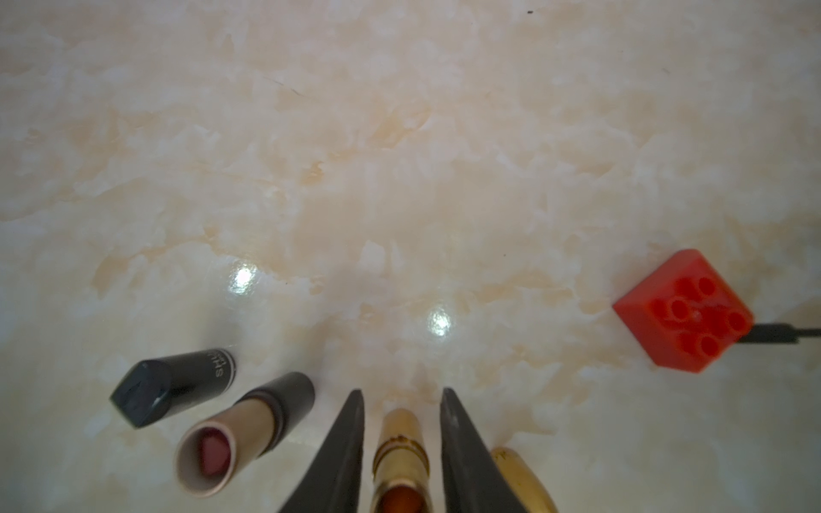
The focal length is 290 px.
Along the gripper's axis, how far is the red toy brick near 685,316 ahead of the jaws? Close to 3.4 cm.
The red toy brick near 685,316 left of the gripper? No.
